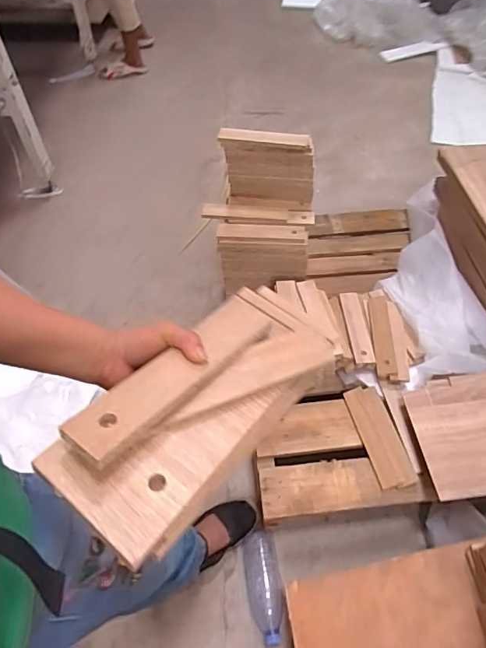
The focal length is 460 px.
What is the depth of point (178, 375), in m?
0.452
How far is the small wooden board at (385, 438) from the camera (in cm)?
109.9
